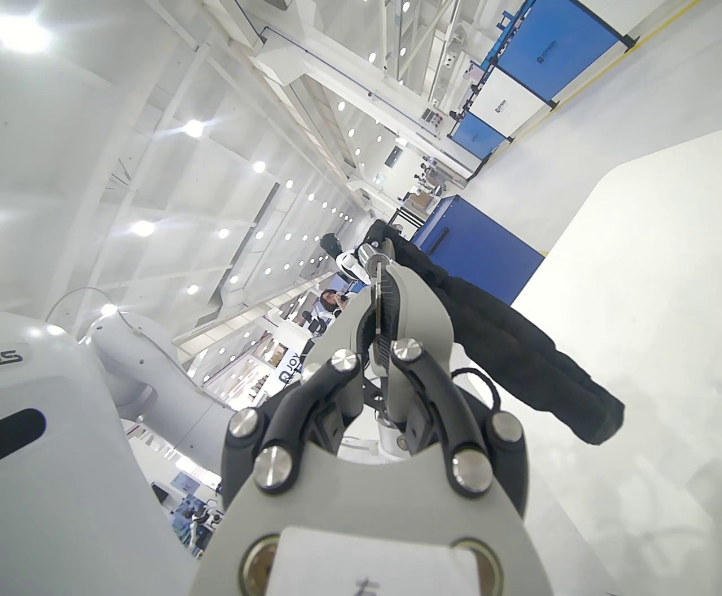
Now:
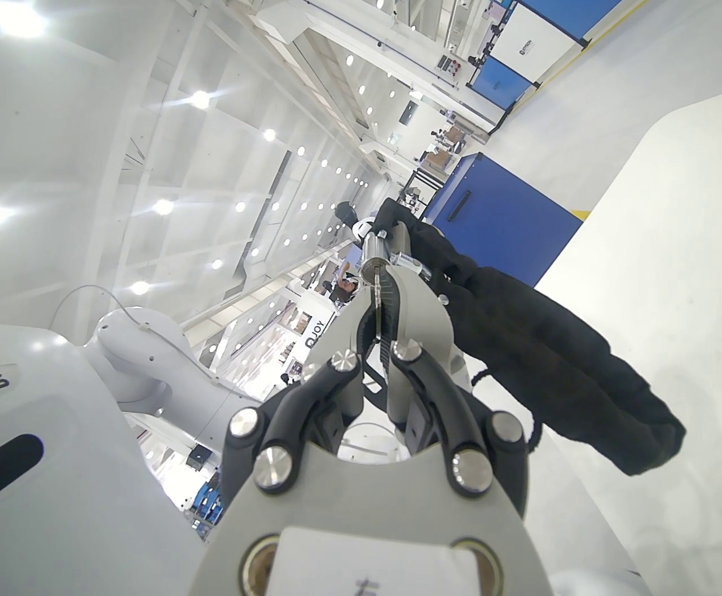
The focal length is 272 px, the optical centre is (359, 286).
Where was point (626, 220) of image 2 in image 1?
[582, 254]
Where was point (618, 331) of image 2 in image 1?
[577, 350]
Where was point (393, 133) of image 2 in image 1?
[379, 174]
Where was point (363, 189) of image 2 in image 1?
[347, 224]
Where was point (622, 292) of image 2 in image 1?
[580, 316]
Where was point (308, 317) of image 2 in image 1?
[284, 349]
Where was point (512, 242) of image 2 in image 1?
[485, 277]
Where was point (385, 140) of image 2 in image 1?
[371, 180]
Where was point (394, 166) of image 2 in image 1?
[378, 204]
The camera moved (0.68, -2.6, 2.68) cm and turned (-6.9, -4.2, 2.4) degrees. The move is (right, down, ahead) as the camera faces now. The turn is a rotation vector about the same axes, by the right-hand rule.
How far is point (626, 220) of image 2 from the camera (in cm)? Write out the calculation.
In image 1: (582, 254)
Lens distortion: too large to triangulate
Depth by eye: about 44.7 cm
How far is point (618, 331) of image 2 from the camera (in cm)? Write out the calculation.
In image 1: (577, 350)
Lens distortion: too large to triangulate
Depth by eye: about 35.7 cm
